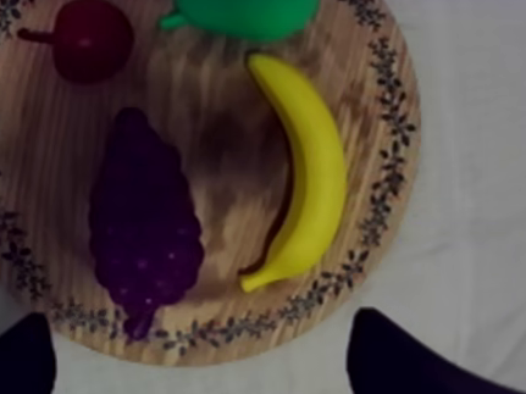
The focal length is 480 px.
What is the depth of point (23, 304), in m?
0.271
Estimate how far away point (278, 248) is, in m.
0.286
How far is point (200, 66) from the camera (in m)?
0.266
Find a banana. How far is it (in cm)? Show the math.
Location: (302, 244)
Opposite edges: (292, 276), (299, 72)
Apparent size = √((299 − 292)² + (276 − 72)²) = 204 px
Actual size ≈ 12.2 cm
Distance = focal length × actual size / apparent size = 480 × 12.2 / 204 = 28.7 cm
